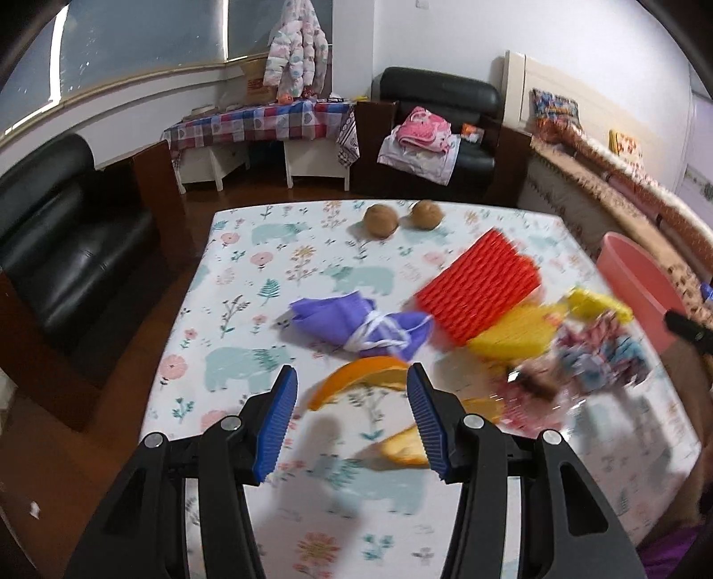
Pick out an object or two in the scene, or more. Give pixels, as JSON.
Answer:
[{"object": "red foam net", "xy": [481, 285]}]

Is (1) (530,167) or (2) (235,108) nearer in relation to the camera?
(1) (530,167)

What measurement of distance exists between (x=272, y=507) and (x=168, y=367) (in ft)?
0.41

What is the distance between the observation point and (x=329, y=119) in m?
1.19

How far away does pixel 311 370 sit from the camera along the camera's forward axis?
0.18m

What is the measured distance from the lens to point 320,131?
124.2 cm

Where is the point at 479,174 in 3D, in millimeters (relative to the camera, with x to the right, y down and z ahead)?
(638, -647, 1185)

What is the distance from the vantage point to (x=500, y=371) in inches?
6.14

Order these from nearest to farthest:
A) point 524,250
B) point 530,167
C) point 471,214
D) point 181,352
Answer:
1. point 181,352
2. point 524,250
3. point 471,214
4. point 530,167

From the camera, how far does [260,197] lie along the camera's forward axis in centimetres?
149.5

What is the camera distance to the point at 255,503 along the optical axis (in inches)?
4.53

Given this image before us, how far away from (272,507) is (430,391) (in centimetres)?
10.9

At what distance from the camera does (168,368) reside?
0.17 meters

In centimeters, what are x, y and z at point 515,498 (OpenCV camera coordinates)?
(9.8, 11.9, 11.3)

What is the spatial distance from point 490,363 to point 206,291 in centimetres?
24.1

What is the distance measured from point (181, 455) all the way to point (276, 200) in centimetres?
158.5

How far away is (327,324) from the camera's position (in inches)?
7.22

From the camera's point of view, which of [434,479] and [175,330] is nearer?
[434,479]
